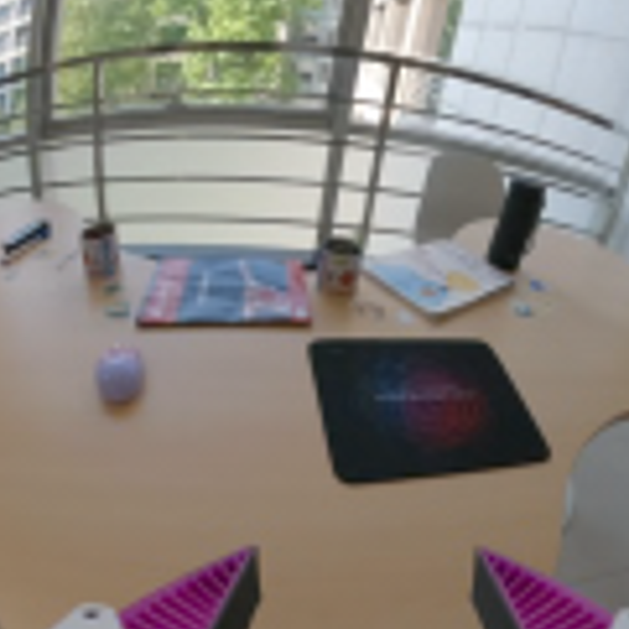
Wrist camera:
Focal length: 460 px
what is distance of the wooden table at pixel x=252, y=512 to the camera
A. 154 centimetres
B. 43 centimetres
C. 66 centimetres
D. 101 centimetres
Answer: B.
please estimate depth for the cup at pixel x=340, y=267
A. 74 centimetres
B. 45 centimetres
Answer: A.
Looking at this photo, is the dark can at pixel x=101, y=262 or the small pale mouse at pixel x=122, y=376 farther from where the picture was taken?
A. the dark can
B. the small pale mouse
Answer: A.
Can you tell how far the point at x=605, y=283 is from the camera?
A. 101 centimetres
B. 47 centimetres
Answer: A.
Compute the depth of the point at x=179, y=226 in camera coordinates.
A. 220 centimetres
B. 343 centimetres
C. 142 centimetres
Answer: A.
Looking at this photo, what's the depth of the point at x=7, y=174?
A. 125 centimetres
B. 196 centimetres
C. 50 centimetres
D. 79 centimetres
Answer: B.
What's the range from the camera to the point at x=148, y=465?
A. 47 centimetres
B. 15 centimetres
C. 8 centimetres
D. 26 centimetres
Answer: A.
